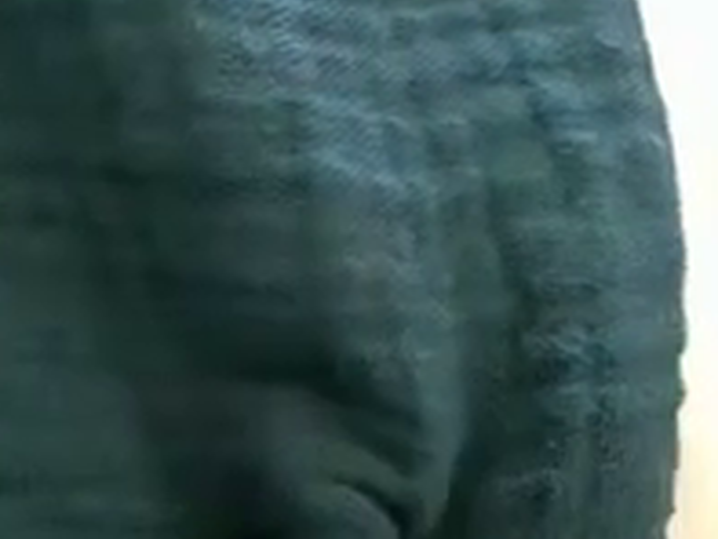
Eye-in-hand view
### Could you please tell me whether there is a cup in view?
No, there is no cup in view.

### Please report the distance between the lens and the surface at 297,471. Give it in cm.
Roughly 9.8 cm

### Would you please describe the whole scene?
A dark bluish-green, fabric-like material with soft folds and a ribbed texture fills most of the view. A narrow, bright, pale area runs down the right side. The picture is rather blurry, so fine details are hard to make out.

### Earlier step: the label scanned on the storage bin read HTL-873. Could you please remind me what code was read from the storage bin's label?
It was HTL-873.

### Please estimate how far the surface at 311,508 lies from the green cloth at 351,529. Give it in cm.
Roughly 0.4 cm

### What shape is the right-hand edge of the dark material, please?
It is a gently curved, slightly uneven line that runs from top to bottom.

